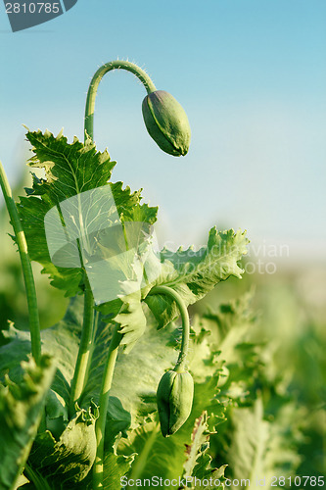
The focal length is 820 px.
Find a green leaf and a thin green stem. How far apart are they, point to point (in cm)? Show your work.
Green leaf: pixel (77, 214), depth ≈ 33.3 cm
Thin green stem: pixel (83, 349), depth ≈ 33.7 cm
Difference across the image ≈ 5.5 cm
Depth difference = 33.7 − 33.3 = 0.4 cm
Total distance = √(difference across the image² + depth difference²) = √(5.5² + 0.4²) = 5.5 cm
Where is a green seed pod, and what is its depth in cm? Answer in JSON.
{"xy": [174, 400], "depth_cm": 30.8}
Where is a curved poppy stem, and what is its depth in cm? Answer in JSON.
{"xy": [97, 82], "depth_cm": 32.9}
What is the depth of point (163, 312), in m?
0.334
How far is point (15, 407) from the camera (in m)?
0.260
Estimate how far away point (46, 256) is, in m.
0.349
